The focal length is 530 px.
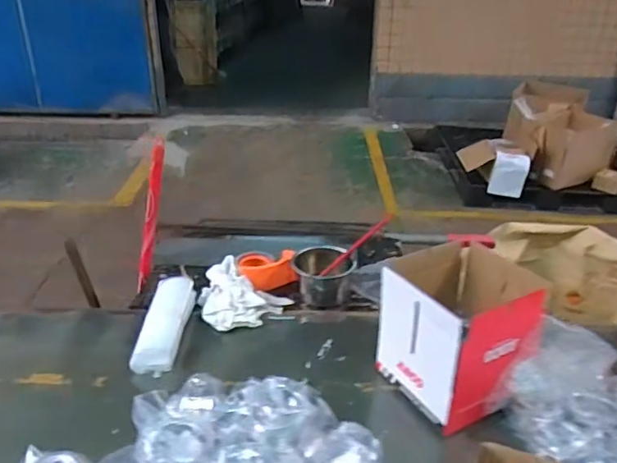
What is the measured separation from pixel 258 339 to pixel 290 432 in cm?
31.0

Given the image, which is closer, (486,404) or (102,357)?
(486,404)

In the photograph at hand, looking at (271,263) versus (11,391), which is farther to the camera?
(271,263)

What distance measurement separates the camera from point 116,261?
2.605 m

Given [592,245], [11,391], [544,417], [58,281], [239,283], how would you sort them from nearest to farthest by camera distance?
[544,417]
[11,391]
[239,283]
[592,245]
[58,281]

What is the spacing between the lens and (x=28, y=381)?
0.858 meters

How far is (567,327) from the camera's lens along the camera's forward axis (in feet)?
2.503

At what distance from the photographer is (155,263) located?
118.6cm

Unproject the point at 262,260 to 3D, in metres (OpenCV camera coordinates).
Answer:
(-0.100, 0.063, 1.150)

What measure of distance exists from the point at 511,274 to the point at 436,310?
0.181m

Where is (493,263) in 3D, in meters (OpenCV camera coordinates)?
(0.296, 0.051, 0.849)

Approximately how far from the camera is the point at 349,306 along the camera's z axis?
1.102m

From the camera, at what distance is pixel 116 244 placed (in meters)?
2.612

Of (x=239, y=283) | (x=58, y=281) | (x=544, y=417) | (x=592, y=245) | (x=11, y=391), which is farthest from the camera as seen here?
(x=58, y=281)

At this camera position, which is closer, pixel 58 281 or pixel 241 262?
pixel 241 262

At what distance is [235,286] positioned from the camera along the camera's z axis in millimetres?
1060

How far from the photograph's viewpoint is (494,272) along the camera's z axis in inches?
33.43

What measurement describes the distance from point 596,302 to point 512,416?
87.5cm

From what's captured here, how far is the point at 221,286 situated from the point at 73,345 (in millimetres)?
287

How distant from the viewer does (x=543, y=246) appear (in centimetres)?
156.6

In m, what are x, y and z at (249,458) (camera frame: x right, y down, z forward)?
(-0.062, 0.241, 0.566)

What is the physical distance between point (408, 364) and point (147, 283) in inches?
24.65

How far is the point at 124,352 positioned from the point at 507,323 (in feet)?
2.077
